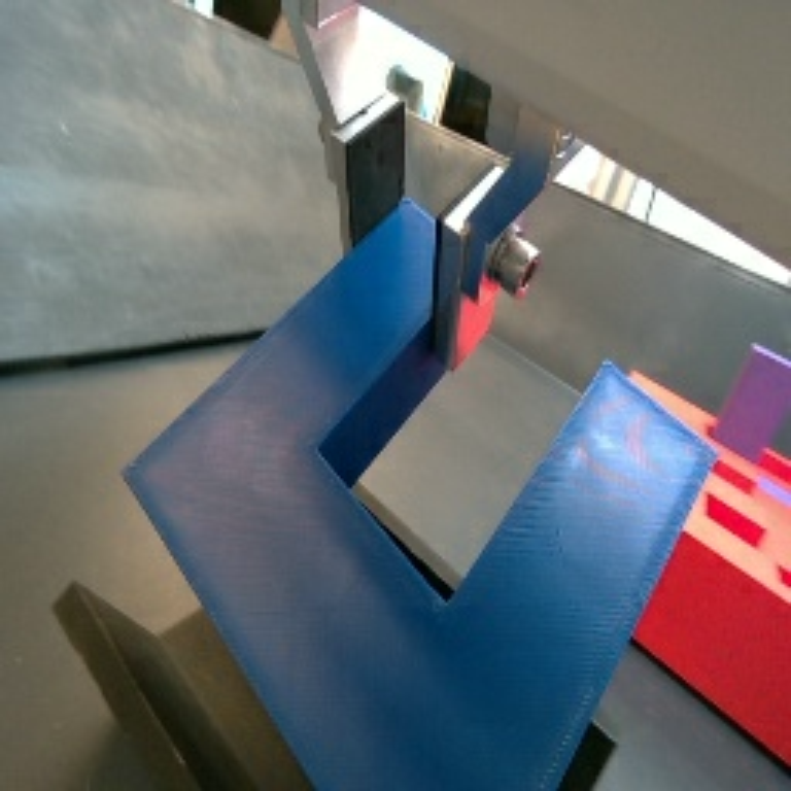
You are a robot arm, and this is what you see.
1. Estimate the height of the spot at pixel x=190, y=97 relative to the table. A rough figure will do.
Its height is 102 mm.
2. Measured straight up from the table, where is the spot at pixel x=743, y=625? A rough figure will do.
It's 36 mm up.
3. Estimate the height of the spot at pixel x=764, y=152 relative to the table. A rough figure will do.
It's 151 mm up.
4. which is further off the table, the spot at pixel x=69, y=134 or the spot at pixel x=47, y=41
It's the spot at pixel x=47, y=41.
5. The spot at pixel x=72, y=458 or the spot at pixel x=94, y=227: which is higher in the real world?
The spot at pixel x=94, y=227 is higher.
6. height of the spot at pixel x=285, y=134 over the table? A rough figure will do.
Its height is 98 mm.
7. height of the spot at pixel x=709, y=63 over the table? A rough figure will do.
It's 157 mm up.
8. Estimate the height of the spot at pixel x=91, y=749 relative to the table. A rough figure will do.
Its height is 0 mm.
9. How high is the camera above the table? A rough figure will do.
The camera is at 137 mm.
